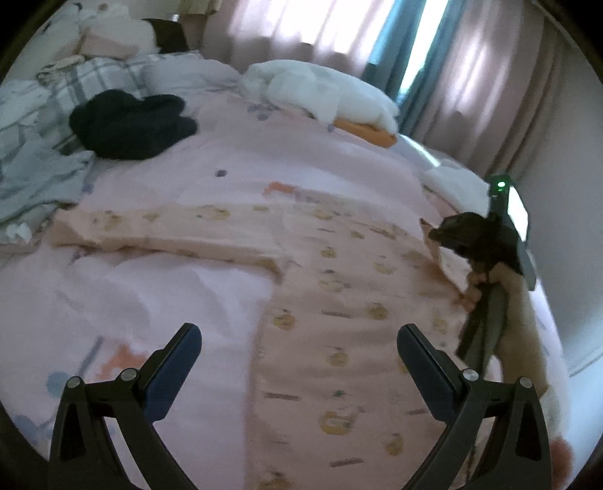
pink bedsheet pixel: [169, 283]
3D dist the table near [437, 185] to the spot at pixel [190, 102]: no table in view
nearer to lens (the spot at pixel [169, 86] / the spot at pixel [319, 249]): the spot at pixel [319, 249]
farthest of the black garment near [129, 124] and the spot at pixel [288, 87]: the spot at pixel [288, 87]
